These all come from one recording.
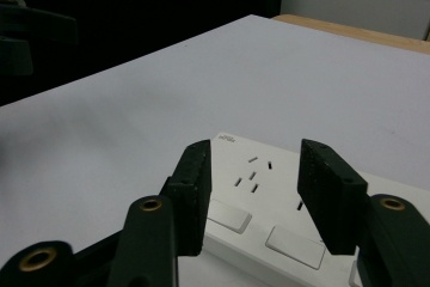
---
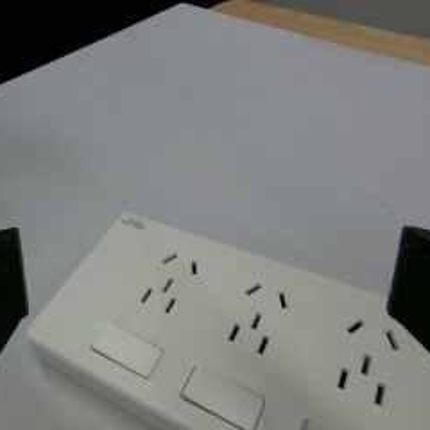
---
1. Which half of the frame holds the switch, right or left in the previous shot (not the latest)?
Right
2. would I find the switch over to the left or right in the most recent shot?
Left
